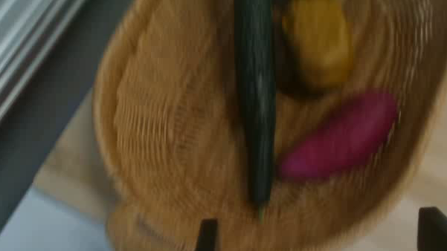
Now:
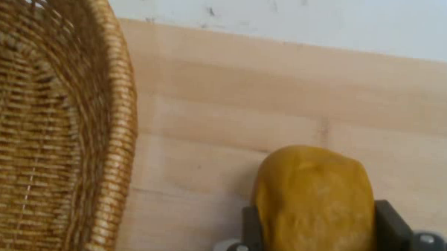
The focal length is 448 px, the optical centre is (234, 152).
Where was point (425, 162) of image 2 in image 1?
out of view
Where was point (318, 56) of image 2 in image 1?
out of view
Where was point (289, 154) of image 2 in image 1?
out of view
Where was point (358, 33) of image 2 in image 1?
out of view
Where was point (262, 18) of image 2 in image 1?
out of view
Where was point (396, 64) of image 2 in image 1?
out of view
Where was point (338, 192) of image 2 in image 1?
out of view
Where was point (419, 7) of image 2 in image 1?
out of view
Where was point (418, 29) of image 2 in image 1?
out of view
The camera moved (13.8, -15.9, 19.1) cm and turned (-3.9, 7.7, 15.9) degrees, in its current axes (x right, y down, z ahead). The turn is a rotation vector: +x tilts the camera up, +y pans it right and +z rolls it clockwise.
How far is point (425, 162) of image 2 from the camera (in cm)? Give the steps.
Same point in image 1: out of view, so can't triangulate
Depth by eye ≈ 25.0 cm
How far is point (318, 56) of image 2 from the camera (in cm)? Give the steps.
Same point in image 1: out of view, so can't triangulate
Depth by eye ≈ 26.7 cm
